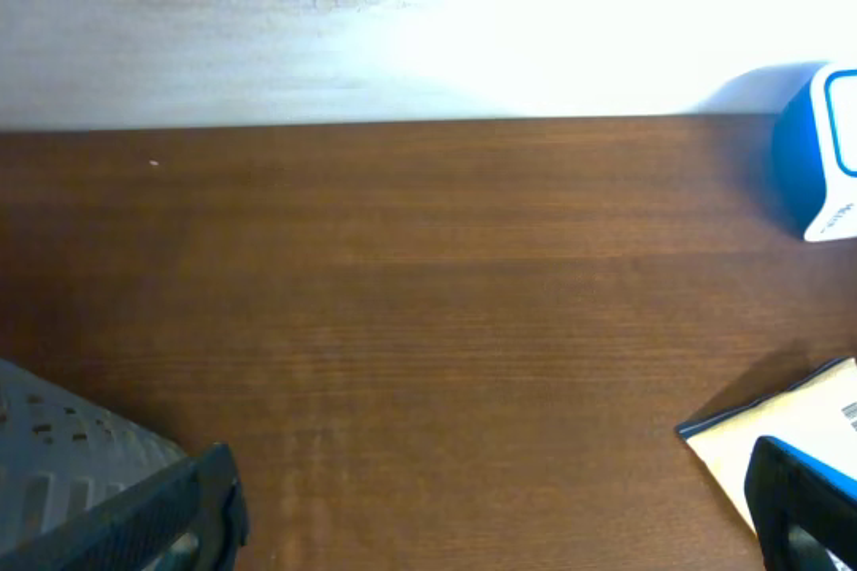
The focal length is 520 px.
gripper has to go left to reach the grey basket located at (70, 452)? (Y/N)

Y.

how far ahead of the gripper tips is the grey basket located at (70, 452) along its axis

Around 94 millimetres to go.

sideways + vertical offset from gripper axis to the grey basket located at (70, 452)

The gripper should go 182 millimetres left and 88 millimetres down.

